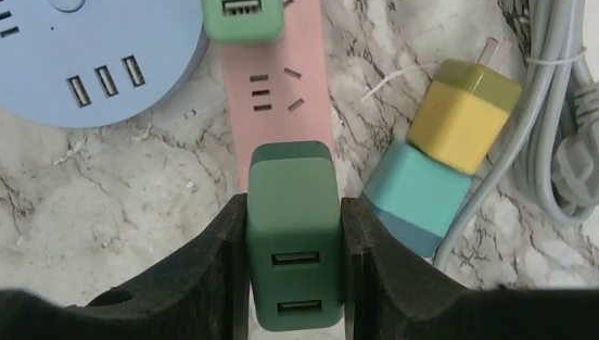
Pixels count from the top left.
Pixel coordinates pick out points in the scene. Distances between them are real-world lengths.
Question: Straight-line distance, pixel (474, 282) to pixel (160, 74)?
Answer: Estimated: 201 millimetres.

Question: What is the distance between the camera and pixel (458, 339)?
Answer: The depth is 45 millimetres.

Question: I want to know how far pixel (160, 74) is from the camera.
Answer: Pixel (160, 74) sits about 195 millimetres away.

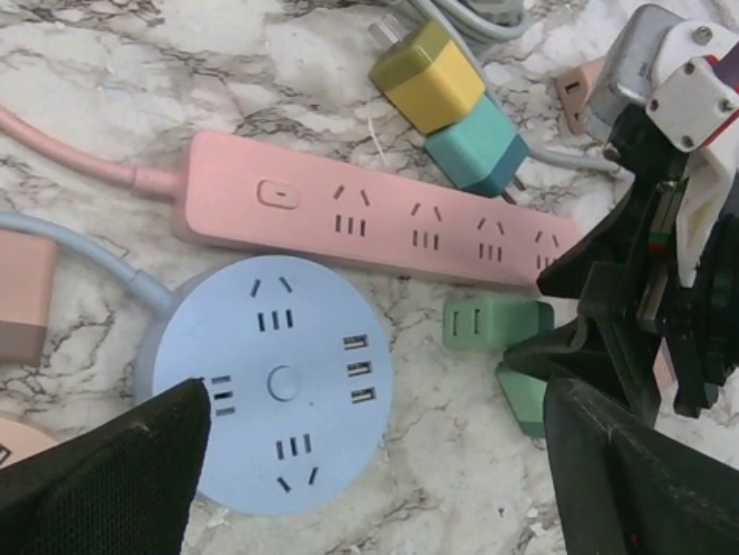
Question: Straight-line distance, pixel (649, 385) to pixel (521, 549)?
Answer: Estimated: 162 millimetres.

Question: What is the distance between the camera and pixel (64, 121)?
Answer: The depth is 279 millimetres.

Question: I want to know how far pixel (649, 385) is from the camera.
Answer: Pixel (649, 385) sits about 265 millimetres away.

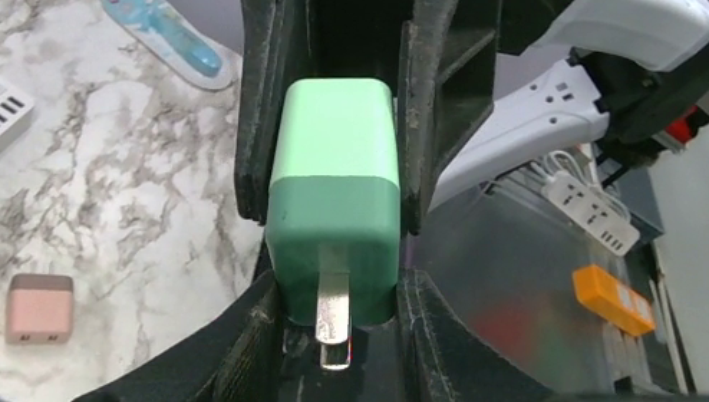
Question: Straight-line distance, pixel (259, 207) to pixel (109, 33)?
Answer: Estimated: 594 millimetres.

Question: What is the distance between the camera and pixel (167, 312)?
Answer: The depth is 527 millimetres.

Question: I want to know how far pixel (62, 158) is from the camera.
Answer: Pixel (62, 158) sits about 551 millimetres away.

